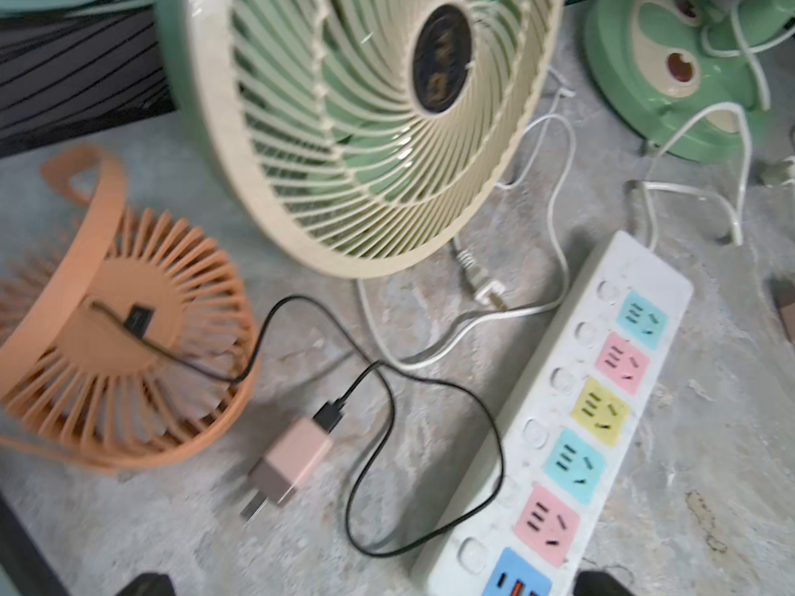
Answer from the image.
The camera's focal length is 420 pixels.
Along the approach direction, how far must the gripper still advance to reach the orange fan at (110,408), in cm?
10.3cm
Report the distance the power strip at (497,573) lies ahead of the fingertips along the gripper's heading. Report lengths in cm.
9.6cm
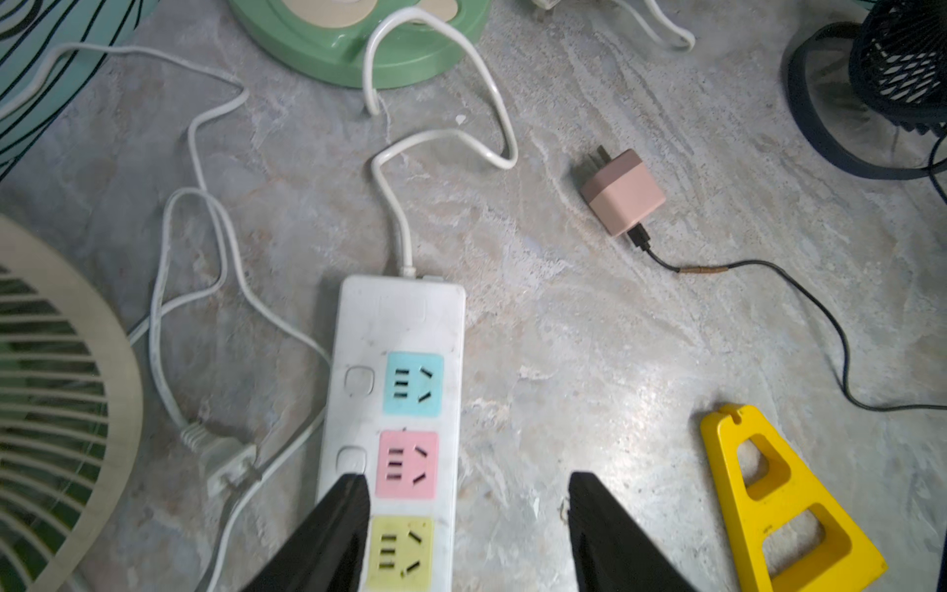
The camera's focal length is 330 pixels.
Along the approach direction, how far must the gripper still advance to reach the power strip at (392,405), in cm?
8.4cm
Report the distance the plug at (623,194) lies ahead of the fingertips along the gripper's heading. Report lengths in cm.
18.2cm
